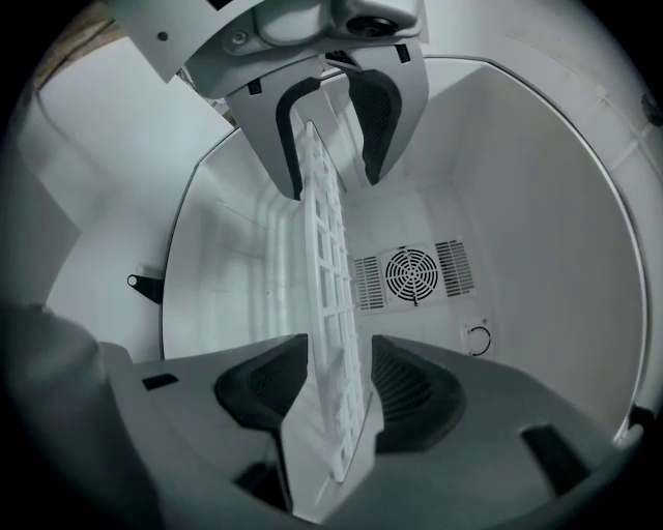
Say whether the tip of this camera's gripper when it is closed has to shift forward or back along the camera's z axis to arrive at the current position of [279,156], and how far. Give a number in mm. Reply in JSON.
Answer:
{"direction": "back", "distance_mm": 28}

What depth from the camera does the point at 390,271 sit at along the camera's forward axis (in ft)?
0.802

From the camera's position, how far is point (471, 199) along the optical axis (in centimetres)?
20.0

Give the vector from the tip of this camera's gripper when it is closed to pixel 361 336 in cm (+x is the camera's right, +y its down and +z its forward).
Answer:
(4.6, 7.3, 13.3)

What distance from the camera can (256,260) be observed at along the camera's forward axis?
10.42 inches

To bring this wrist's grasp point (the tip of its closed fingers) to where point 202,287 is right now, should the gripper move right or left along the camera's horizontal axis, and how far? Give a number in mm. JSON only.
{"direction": "left", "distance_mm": 169}

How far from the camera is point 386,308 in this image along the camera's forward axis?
0.769 ft

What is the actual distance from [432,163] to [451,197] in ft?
0.228

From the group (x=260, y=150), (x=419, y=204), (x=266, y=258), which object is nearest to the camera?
(x=260, y=150)

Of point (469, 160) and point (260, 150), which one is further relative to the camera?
point (469, 160)

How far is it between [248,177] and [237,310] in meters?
0.210

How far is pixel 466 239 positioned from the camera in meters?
0.212

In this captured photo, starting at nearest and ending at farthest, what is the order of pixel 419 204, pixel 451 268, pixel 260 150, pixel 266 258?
pixel 260 150
pixel 451 268
pixel 419 204
pixel 266 258

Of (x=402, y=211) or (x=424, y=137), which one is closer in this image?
(x=424, y=137)

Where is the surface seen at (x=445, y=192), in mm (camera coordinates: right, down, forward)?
(198, -123, 239)

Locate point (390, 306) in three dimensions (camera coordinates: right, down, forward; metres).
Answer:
(0.083, 0.074, 0.233)

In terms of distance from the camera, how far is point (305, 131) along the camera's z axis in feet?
0.509

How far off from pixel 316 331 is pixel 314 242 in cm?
5.9

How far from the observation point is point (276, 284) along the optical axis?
0.285 m

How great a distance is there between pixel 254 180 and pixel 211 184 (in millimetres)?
69

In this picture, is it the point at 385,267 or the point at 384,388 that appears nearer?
the point at 384,388

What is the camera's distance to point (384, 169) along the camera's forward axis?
10.9cm

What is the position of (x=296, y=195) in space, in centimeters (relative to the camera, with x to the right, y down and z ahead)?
(-3.1, -5.0, 11.4)

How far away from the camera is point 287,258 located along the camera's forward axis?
0.985ft

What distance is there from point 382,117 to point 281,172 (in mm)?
72

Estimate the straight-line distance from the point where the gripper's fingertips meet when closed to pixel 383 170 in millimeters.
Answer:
130

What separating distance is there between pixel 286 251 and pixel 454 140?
1.134 feet
